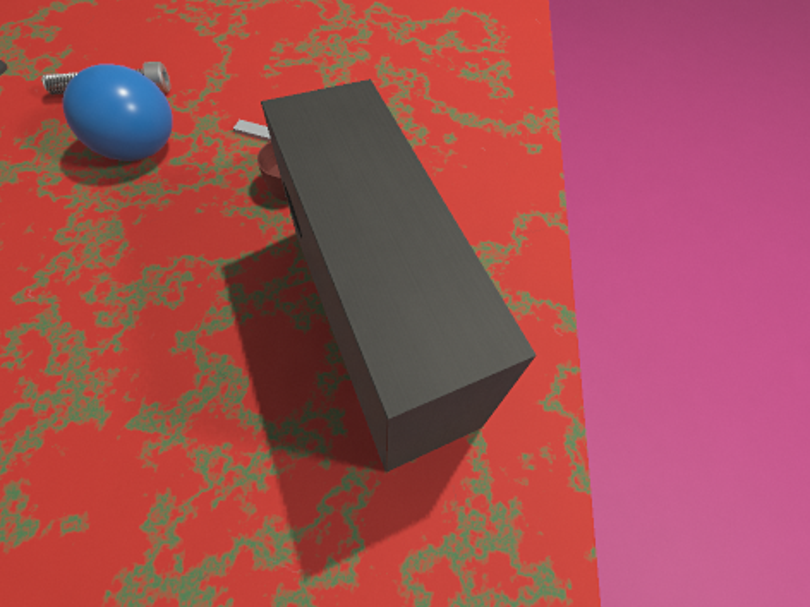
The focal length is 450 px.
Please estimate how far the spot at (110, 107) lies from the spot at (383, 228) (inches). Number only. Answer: 9.4
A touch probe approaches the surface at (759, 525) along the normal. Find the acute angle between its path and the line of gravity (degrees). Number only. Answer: 0
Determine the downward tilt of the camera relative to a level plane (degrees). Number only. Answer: 62
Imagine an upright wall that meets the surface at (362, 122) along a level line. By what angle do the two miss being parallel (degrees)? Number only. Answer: 90
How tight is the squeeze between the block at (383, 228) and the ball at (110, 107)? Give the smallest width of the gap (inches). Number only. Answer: 4.7
